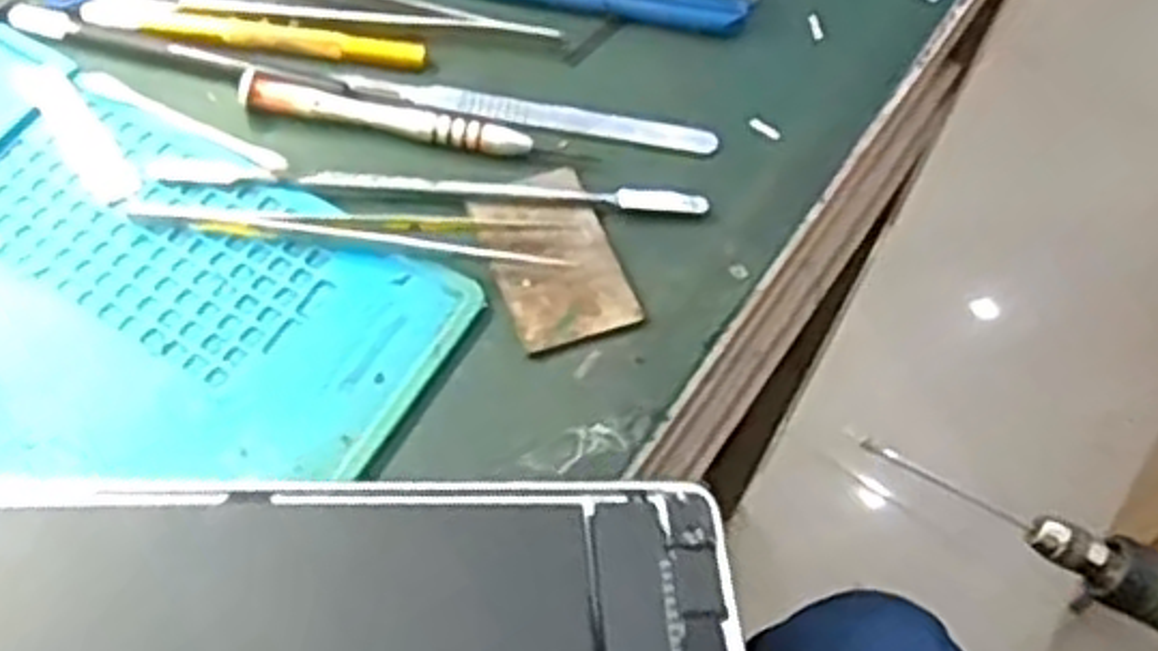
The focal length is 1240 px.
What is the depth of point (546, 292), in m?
0.369
